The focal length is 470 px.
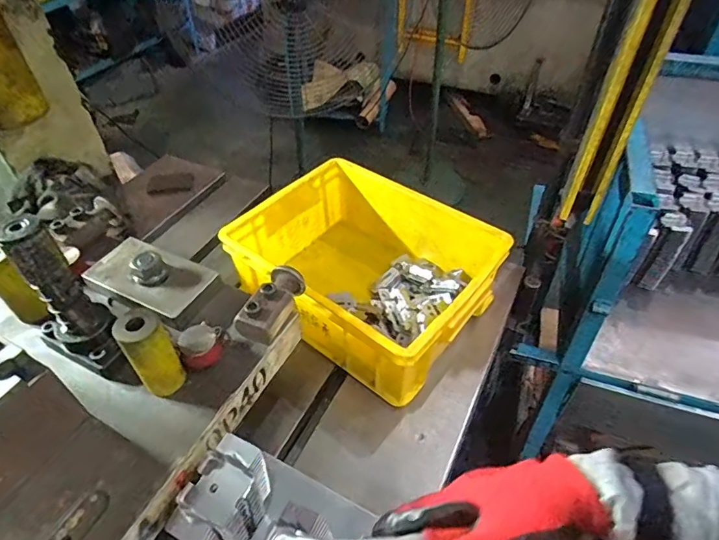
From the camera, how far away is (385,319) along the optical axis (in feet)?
2.183

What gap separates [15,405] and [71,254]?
0.252 meters

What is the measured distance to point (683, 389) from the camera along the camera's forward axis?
3.098 ft

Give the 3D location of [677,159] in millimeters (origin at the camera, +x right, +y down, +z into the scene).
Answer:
(847, -294, 1245)

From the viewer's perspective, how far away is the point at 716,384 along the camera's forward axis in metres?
0.947

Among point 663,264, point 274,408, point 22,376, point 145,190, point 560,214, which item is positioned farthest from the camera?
point 663,264

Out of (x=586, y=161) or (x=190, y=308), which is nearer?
(x=190, y=308)

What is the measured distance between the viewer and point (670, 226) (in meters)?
1.072

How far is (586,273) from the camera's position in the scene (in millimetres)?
1005

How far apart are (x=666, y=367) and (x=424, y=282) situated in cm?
62.2

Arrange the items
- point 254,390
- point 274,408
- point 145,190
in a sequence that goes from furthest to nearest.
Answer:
point 145,190, point 274,408, point 254,390

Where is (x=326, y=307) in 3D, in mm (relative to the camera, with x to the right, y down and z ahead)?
(-41, 46, 570)

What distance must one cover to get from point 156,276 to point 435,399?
0.383 m

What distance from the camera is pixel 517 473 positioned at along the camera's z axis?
1.177 feet

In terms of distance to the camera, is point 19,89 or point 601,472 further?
point 601,472

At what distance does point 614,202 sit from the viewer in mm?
846

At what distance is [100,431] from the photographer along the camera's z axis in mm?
452

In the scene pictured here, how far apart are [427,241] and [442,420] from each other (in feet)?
0.945

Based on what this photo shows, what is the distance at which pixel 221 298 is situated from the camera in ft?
1.883

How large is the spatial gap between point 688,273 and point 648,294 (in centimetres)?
14.3

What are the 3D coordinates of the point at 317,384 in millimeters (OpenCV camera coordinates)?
(-59, 161, 656)

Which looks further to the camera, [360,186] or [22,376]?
[360,186]

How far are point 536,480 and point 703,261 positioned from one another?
1.077m
